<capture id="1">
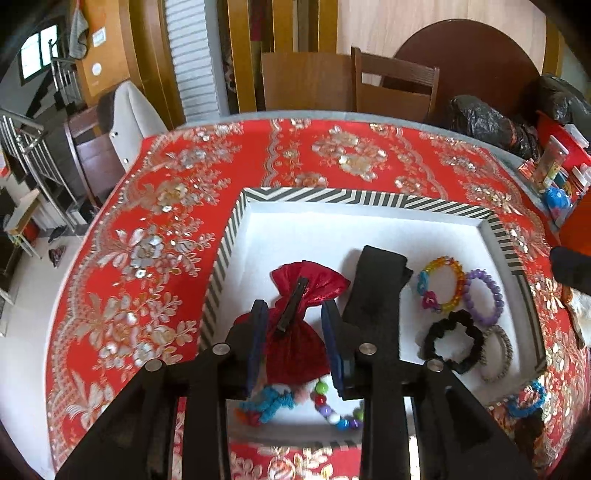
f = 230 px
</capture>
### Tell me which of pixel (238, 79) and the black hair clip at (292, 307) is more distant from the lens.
Pixel (238, 79)

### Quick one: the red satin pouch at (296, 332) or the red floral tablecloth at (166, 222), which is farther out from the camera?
The red floral tablecloth

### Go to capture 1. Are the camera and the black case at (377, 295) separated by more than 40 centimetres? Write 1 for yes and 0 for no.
0

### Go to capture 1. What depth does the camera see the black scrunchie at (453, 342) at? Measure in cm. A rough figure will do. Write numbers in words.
Sixteen centimetres

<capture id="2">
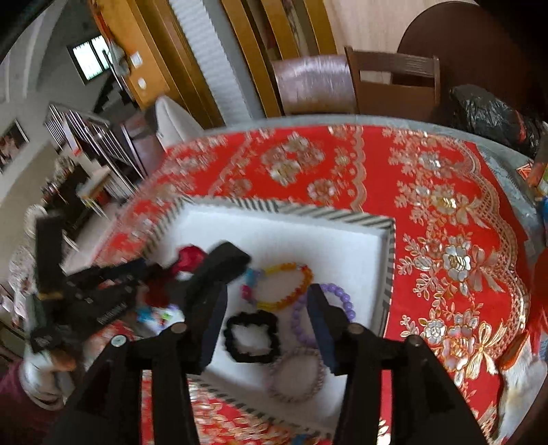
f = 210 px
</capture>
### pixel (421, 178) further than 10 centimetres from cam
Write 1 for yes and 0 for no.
1

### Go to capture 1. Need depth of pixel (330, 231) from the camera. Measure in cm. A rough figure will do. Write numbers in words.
Twenty-four centimetres

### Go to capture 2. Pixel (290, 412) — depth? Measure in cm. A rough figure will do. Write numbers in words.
Fifteen centimetres

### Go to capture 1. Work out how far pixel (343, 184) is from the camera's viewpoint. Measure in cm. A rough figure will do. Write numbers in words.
Thirty centimetres

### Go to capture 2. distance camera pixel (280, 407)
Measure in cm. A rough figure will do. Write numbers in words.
Fifteen centimetres

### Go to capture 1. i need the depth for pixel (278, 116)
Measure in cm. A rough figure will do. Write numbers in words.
Forty-six centimetres

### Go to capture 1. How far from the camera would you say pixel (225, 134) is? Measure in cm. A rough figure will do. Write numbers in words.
Forty centimetres

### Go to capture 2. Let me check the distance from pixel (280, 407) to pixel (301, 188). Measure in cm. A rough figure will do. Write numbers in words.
Thirty centimetres

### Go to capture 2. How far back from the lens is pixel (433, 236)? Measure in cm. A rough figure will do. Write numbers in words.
Twenty-one centimetres

